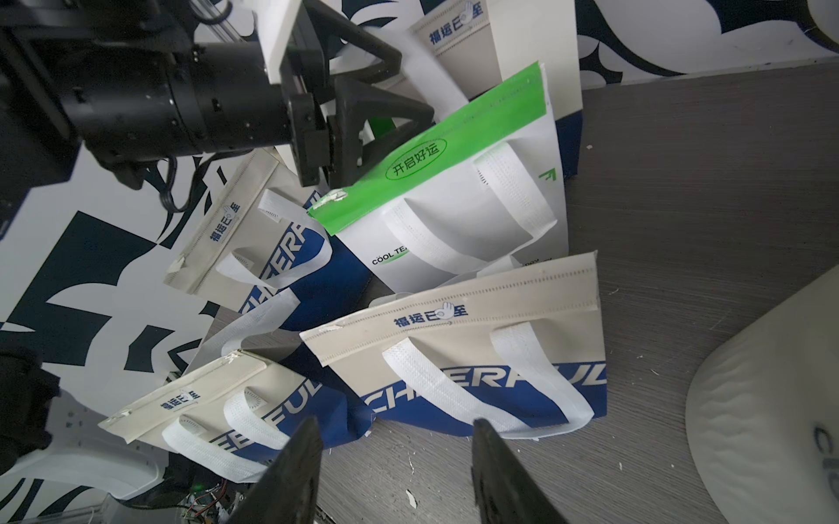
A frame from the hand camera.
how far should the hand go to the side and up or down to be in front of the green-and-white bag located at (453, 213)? 3.8 cm to the right and 1.7 cm up
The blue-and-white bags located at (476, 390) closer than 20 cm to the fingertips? yep
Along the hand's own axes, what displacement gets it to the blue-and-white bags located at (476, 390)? 5.5 cm to the right, 9.6 cm down and 10.1 cm forward
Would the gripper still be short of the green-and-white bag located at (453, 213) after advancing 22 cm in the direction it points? nope
